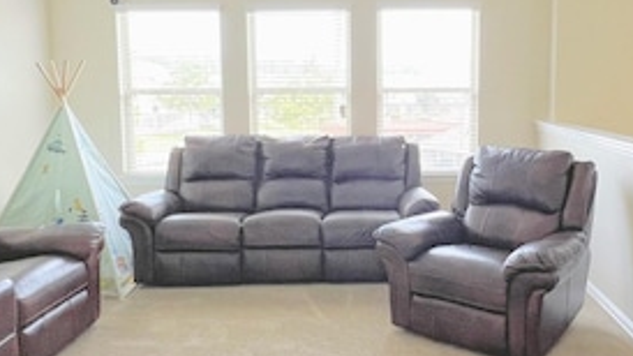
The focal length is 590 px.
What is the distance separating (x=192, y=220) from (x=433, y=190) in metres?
2.33

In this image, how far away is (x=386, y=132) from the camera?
5643 millimetres

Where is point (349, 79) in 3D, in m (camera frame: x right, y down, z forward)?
(0.34, -0.94, 5.56)

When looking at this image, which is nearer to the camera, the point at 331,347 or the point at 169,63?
the point at 331,347

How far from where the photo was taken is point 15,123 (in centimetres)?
529

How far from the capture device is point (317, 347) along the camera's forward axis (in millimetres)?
3312

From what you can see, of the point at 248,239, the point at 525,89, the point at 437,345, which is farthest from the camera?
the point at 525,89

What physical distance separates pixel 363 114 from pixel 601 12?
2.37 m

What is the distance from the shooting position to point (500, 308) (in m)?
2.98

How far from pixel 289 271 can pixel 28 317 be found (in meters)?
1.71

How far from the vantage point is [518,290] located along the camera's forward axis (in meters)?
2.91

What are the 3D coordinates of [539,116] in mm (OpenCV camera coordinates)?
(2144, -588, 5363)

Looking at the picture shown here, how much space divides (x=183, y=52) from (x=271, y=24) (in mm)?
866

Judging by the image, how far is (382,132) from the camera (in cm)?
564

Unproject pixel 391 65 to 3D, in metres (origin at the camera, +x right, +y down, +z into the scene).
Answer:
(0.74, -1.08, 5.52)

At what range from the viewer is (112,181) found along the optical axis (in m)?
4.78

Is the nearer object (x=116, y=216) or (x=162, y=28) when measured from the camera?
(x=116, y=216)

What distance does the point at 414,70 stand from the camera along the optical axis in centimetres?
551

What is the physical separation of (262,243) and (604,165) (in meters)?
2.41

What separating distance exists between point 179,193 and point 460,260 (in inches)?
100

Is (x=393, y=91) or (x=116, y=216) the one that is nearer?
(x=116, y=216)

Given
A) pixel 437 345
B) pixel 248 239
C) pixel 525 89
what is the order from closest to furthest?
pixel 437 345 → pixel 248 239 → pixel 525 89

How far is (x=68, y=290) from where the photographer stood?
3494 mm
